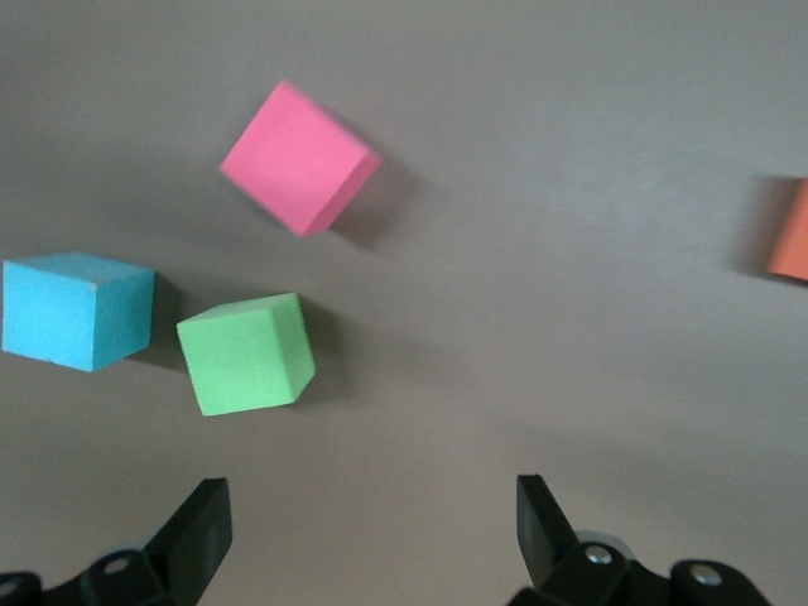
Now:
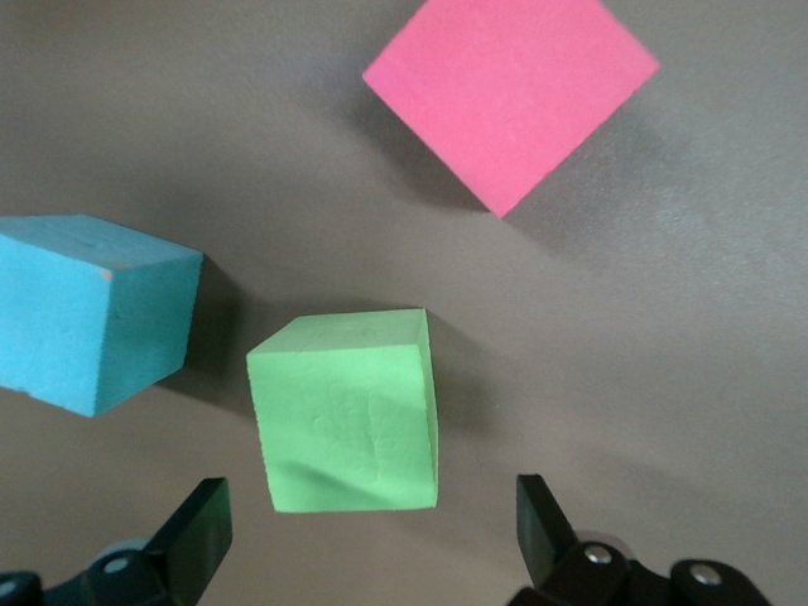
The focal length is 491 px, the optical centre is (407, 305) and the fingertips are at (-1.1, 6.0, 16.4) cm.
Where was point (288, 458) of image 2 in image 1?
[206, 382]
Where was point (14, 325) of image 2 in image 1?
[41, 321]
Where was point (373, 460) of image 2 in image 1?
[254, 378]
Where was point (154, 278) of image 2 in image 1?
[123, 286]
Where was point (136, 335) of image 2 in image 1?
[115, 322]
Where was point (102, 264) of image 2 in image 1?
[90, 280]
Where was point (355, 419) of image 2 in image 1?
[241, 355]
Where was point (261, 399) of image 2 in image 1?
[188, 349]
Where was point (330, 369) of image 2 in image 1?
[223, 327]
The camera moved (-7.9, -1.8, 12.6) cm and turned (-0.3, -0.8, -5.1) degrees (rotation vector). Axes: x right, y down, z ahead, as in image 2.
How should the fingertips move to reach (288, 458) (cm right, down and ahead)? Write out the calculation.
Same point in image 1: (206, 382)
Lens distortion: small
With the camera's turn undone = (206, 382) rotated by (0.3, 0.8, 5.1) degrees = (208, 361)
Shift in y = 361 - 458 = -97 px
Pixels from centre = 361 - 305 = 56 px
Depth = (focal length × move down - pixels from centre × move ahead) / shift = (491 × (-1.8) - 56 × 12.6) / (-97) = (-883.8 - 705.6) / (-97) = -1589.4 / (-97) = 16.4 cm
Right of the camera = (x - centre x) × depth / focal length = (288 - 407) × 16.4 / 491 = -4.0 cm
Down from the camera = (y - centre y) × depth / focal length = (458 - 305) × 16.4 / 491 = 5.1 cm
From the fingertips = (right, down, depth) - fingertips = (-4.0, 5.1, 16.4) - (-1.1, 6.0, 16.4) = (-2.9, -0.9, 0.0) cm
Between the fingers? maybe
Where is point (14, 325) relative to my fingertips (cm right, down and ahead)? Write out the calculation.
Same point in image 1: (41, 321)
Lens distortion: small
With the camera's turn undone = (41, 321) rotated by (0.3, 0.8, 5.1) degrees = (52, 286)
Shift in y = 286 - 325 = -39 px
Pixels from centre = 286 - 305 = -19 px
Depth = (focal length × move down - pixels from centre × move ahead) / shift = (491 × (-1.8) - (-19) × 12.6) / (-39) = (-883.8 - (-239.4)) / (-39) = -644.4 / (-39) = 16.5 cm
Right of the camera ≈ -13.4 cm
Down from the camera ≈ 0.7 cm
From the fingertips = (right, down, depth) - fingertips = (-13.4, 0.7, 16.5) - (-1.1, 6.0, 16.4) = (-12.3, -5.3, 0.1) cm
Between the fingers? no
